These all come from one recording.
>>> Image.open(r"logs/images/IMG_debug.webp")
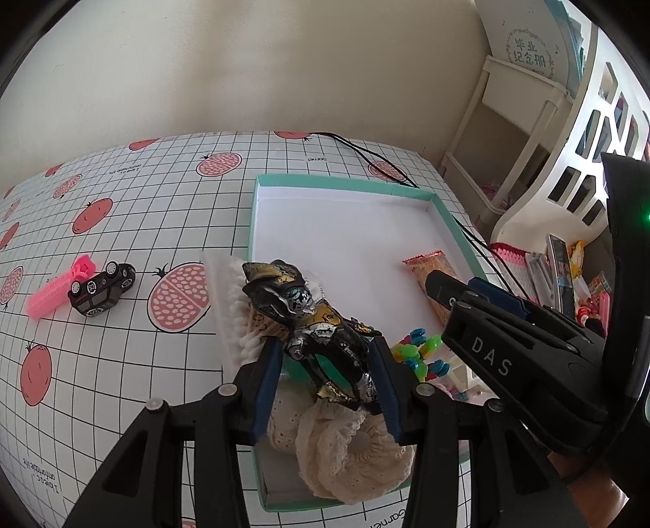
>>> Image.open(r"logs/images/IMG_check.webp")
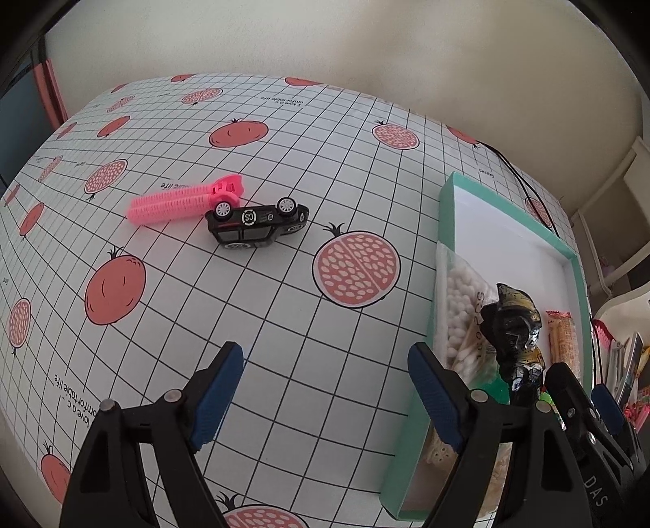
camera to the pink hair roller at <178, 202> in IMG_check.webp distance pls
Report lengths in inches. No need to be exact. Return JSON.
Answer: {"estimate_in": 7}
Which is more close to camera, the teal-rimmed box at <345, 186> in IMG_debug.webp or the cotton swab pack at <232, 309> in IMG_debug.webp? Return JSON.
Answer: {"estimate": "cotton swab pack"}
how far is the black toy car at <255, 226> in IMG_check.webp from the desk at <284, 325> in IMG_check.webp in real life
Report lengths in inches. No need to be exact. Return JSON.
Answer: {"estimate_in": 3}
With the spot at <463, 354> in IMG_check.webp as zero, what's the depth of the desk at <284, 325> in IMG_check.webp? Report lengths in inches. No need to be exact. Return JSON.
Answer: {"estimate_in": 2}
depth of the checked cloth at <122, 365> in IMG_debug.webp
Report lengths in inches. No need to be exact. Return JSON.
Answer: {"estimate_in": 6}
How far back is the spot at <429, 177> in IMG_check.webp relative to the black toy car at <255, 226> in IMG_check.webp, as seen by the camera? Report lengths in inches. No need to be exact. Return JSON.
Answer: {"estimate_in": 4}
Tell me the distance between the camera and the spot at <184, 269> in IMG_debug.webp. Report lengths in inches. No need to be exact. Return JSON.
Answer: {"estimate_in": 8}
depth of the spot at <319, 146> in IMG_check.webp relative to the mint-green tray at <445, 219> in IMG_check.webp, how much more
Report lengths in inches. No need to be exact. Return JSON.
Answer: {"estimate_in": 2}
